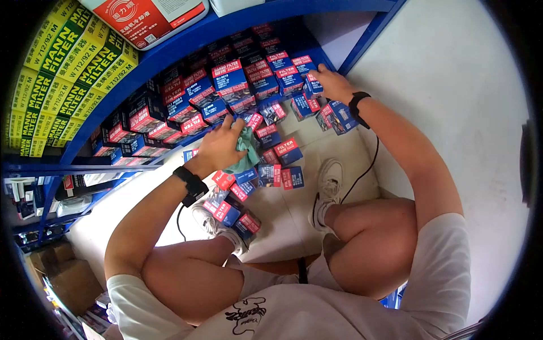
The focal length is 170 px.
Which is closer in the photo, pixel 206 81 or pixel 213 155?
pixel 213 155

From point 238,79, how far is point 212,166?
0.718 feet

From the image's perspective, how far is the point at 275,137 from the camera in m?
0.620

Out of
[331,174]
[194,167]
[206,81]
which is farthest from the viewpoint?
[331,174]

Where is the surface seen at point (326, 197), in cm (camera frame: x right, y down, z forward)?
(20.0, 11.6, 57.2)

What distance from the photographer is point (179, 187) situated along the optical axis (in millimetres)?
286

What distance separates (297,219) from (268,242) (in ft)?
0.506

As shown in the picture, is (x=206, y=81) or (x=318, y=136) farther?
(x=318, y=136)

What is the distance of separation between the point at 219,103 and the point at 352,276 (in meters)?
0.555

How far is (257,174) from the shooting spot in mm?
557

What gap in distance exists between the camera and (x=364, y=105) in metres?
0.325

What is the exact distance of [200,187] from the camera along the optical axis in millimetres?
356

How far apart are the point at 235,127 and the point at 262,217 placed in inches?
16.61

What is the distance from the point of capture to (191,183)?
32.4 cm

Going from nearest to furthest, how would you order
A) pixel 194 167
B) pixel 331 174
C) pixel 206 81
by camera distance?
pixel 194 167
pixel 206 81
pixel 331 174

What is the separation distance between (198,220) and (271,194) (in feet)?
1.034

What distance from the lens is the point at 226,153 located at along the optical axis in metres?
0.361

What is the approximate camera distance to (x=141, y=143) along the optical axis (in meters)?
0.410

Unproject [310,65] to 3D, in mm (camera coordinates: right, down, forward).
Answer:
(143, -331, 510)

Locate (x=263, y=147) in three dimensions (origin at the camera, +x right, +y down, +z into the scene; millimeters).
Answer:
(-19, -58, 623)

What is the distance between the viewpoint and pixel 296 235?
2.191ft

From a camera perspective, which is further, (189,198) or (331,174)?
(331,174)

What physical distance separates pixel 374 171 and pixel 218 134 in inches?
25.39
